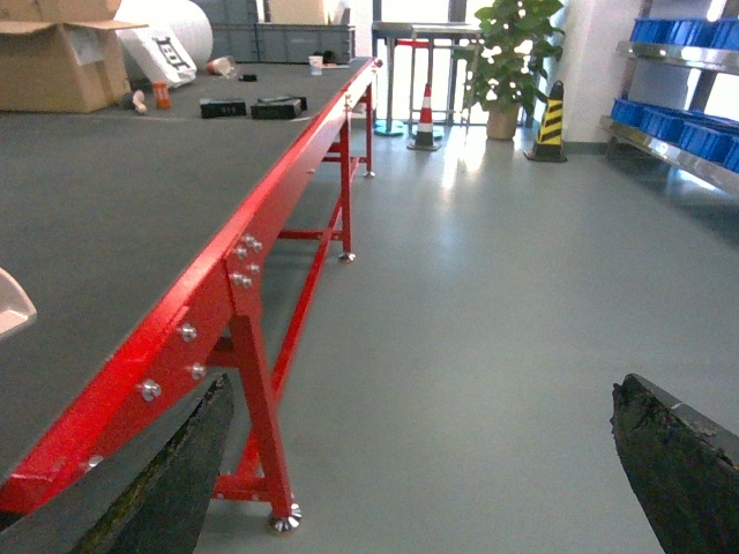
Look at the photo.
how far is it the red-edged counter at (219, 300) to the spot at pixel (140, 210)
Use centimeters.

28.9 cm

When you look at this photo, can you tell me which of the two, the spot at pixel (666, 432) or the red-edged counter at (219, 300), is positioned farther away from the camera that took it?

the red-edged counter at (219, 300)

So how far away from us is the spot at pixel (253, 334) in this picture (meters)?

0.755 m

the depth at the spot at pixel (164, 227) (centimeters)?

71.1 cm

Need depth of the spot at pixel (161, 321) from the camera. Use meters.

0.494 m

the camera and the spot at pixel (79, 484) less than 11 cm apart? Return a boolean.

true

